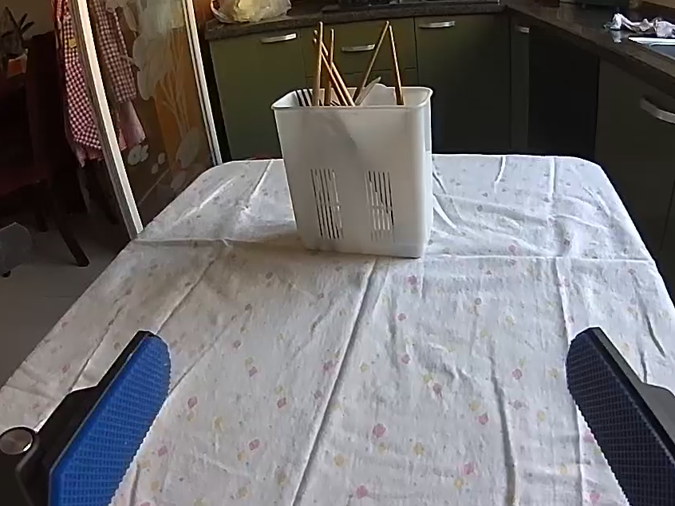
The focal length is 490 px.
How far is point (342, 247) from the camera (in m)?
0.51
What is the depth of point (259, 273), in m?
0.49
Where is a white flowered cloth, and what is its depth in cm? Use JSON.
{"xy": [368, 456], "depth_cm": 29.2}
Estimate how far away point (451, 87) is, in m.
2.04
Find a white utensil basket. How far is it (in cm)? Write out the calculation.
Pixel: (359, 164)
Opposite edges: (286, 170), (431, 170)
Size in pixels = 431 - 286 = 145 px
True size ≈ 14.1 cm
Depth = focal length * true size / size in pixels = 490 * 14.1 / 145 = 47.6 cm
